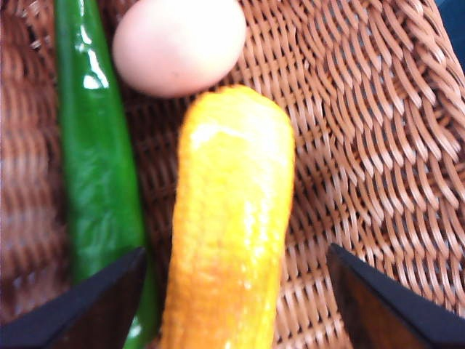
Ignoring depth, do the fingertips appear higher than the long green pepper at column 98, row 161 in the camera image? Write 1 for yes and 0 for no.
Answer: 0
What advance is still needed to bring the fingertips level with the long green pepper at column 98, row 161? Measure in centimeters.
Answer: 2.2 cm
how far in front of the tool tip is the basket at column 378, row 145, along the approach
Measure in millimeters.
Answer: 49 mm
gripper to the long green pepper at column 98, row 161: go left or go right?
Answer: Left
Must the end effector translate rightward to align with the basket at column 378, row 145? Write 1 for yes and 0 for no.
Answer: 1
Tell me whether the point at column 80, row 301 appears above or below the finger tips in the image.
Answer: Below
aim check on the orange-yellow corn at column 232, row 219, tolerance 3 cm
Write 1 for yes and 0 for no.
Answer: 1
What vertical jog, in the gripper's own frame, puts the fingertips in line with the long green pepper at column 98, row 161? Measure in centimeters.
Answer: Up: 2.9 cm
